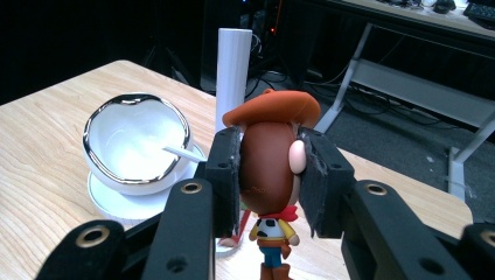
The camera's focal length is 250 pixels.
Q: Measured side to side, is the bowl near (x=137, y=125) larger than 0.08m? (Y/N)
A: Y
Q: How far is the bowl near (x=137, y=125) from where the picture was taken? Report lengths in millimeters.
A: The bowl near (x=137, y=125) lies at roughly 363mm from the camera.
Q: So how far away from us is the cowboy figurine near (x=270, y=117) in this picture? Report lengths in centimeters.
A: In this image, the depth of the cowboy figurine near (x=270, y=117) is roughly 10.0cm.
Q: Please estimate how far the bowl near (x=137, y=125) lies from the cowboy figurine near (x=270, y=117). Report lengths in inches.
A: The vector from the bowl near (x=137, y=125) to the cowboy figurine near (x=270, y=117) has a length of 12.3in.
